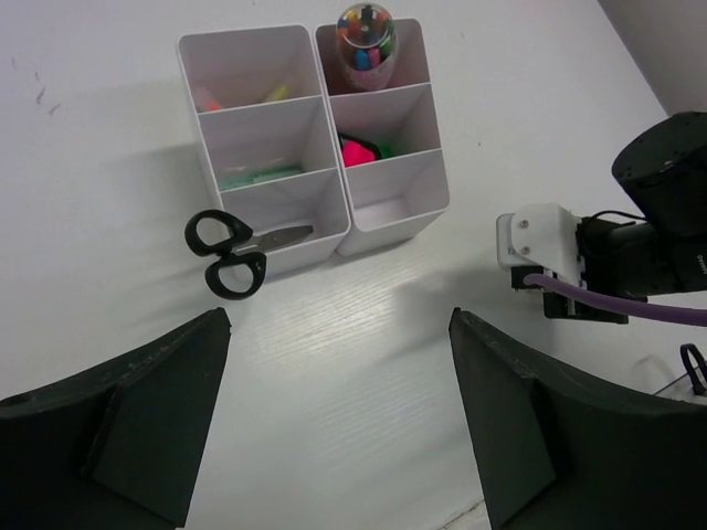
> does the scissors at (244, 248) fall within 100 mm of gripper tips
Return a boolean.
False
